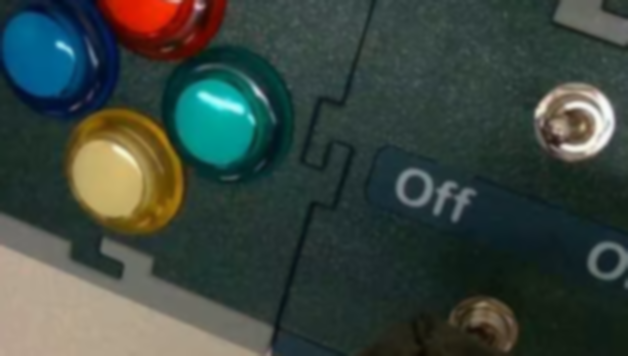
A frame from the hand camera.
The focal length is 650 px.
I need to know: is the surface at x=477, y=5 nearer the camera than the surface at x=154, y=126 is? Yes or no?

Yes.

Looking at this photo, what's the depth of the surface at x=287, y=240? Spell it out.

One hundred sixty-five millimetres.

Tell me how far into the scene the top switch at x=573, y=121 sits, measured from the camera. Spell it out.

One hundred thirty-six millimetres.

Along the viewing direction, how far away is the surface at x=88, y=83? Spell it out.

One hundred sixty-seven millimetres.

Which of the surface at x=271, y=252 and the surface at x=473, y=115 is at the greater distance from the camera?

The surface at x=271, y=252.

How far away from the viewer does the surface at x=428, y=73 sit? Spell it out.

One hundred forty-five millimetres.

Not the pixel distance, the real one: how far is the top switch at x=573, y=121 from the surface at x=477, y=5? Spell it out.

Thirty-three millimetres.

